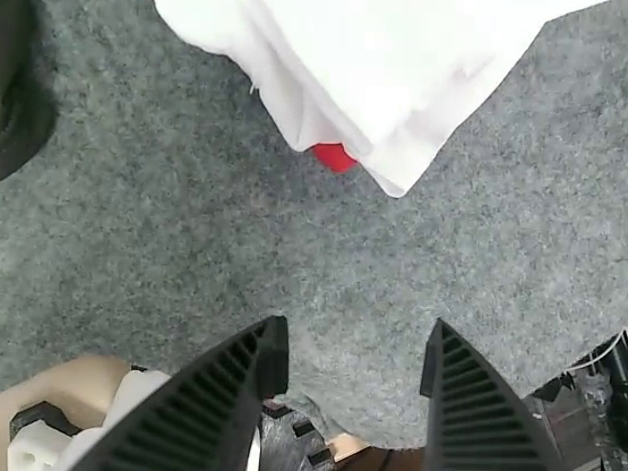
The camera sees pixel (207,195) at a depth of 20.3 cm.
From where the picture was taken, pixel (568,291) is about 22.9 cm away.
Of pixel (97,57) and pixel (581,348), the more distant from the viewpoint is pixel (581,348).
Depth-wise, of pixel (333,212) and pixel (436,139), the nearer is pixel (436,139).
Pixel (70,288) sits 20.5 cm from the camera.
